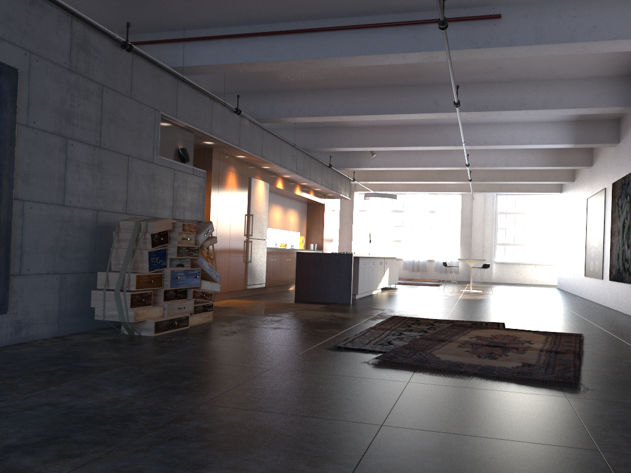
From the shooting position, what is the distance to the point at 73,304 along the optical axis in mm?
5752

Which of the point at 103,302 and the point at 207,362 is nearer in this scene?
the point at 207,362

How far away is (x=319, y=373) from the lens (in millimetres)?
4254

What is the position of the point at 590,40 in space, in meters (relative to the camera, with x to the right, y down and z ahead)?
(2.87, -2.37, 6.24)

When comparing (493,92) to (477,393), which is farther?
(493,92)

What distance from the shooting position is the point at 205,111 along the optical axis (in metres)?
8.30

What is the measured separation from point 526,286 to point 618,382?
54.4ft

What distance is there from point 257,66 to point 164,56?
1.35m

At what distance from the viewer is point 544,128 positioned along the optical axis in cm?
1179

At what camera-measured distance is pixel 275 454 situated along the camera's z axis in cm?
252

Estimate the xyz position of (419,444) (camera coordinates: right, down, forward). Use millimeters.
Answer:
(402, 979, 2715)

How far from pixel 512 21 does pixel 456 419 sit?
5123 millimetres

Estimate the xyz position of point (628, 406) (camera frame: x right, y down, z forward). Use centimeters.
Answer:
(191, 104, 359)

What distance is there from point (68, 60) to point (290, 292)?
26.7 feet

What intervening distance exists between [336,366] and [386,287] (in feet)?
38.5

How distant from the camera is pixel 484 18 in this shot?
6.46 m

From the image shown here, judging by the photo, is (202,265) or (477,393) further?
(202,265)

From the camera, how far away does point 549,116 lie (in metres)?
11.4

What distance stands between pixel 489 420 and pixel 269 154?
846 centimetres

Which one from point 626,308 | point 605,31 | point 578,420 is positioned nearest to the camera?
point 578,420

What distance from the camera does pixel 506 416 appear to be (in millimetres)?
3277

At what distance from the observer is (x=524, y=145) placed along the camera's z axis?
1195 cm

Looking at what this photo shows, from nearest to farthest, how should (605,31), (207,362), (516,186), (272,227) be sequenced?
1. (207,362)
2. (605,31)
3. (272,227)
4. (516,186)
